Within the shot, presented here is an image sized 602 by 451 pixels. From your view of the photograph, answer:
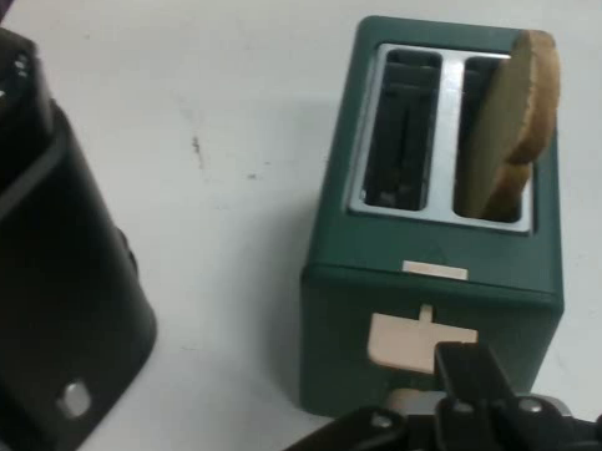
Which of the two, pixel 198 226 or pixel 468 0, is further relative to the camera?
pixel 468 0

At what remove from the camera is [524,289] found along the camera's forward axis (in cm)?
34.7

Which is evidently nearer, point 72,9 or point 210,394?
point 210,394

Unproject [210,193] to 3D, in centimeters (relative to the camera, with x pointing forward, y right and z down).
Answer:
(60.2, -7.2, -2.5)

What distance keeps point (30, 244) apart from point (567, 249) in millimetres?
382

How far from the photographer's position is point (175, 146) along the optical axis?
0.637m

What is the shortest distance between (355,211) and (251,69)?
35.9 centimetres

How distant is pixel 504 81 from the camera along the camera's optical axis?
0.424 m

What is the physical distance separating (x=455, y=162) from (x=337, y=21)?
0.387 m

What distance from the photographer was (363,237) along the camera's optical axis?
36.7 centimetres

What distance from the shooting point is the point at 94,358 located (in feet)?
1.452

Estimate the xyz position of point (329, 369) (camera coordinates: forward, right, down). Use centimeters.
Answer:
(41.8, 1.6, 8.1)

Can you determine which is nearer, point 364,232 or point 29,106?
point 29,106

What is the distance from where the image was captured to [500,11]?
0.757 meters

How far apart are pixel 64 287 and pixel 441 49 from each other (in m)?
0.259

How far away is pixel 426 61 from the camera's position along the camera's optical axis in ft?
1.525

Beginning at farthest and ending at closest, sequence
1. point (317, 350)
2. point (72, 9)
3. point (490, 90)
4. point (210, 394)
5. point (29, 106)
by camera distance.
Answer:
1. point (72, 9)
2. point (210, 394)
3. point (490, 90)
4. point (317, 350)
5. point (29, 106)

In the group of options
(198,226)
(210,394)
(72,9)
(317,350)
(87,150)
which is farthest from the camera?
(72,9)

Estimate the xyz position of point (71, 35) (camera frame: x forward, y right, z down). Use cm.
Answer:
(73.3, -21.5, -17.9)

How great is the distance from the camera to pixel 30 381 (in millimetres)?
405

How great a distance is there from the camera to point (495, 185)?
0.386m

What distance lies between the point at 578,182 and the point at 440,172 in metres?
0.259

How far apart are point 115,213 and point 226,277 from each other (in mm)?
108
